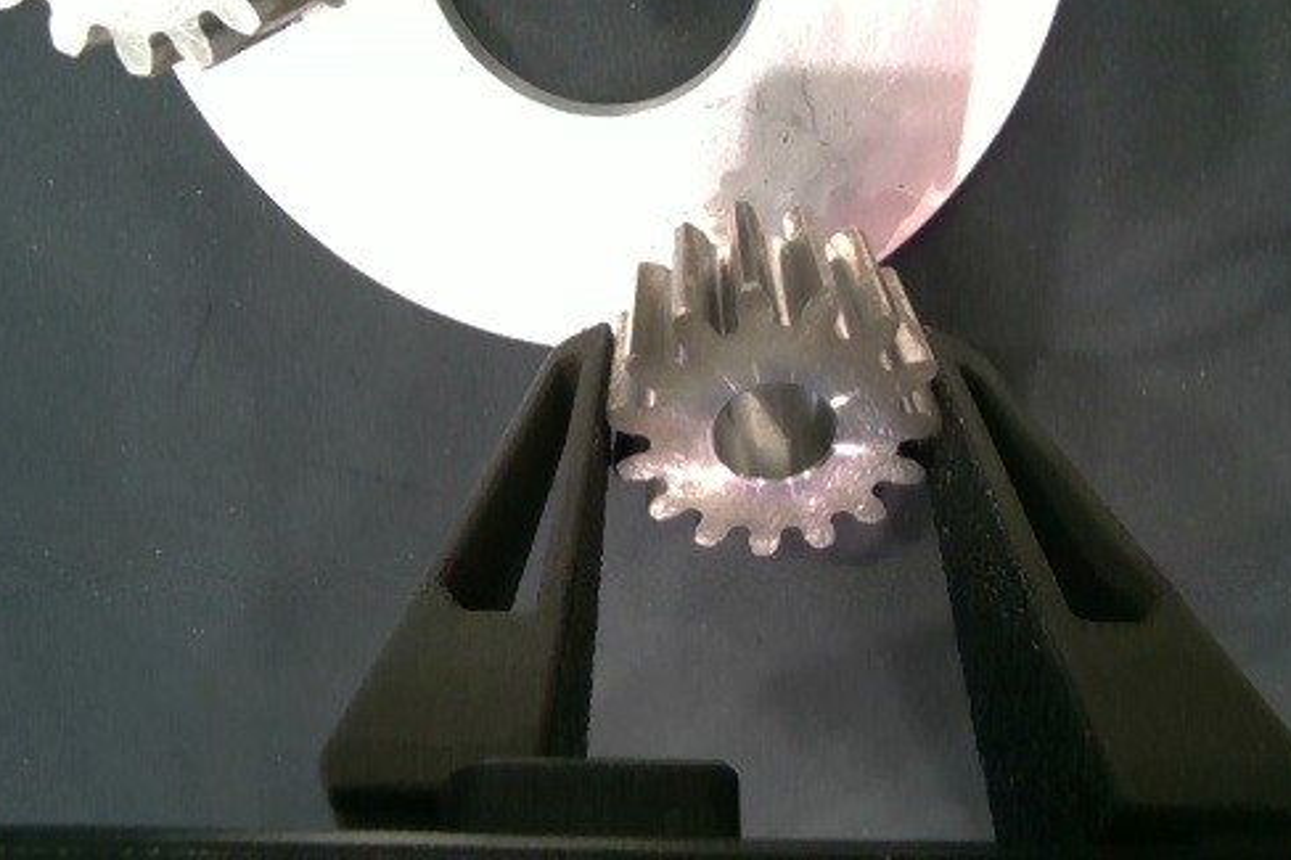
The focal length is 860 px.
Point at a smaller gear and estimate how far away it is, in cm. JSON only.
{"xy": [768, 411], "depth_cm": 10.9}
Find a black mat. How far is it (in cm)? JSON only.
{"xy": [59, 490], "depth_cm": 18.8}
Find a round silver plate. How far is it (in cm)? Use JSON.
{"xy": [374, 199], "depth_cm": 14.7}
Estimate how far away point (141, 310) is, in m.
0.164
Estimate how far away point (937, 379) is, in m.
0.109
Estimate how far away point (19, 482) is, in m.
0.187
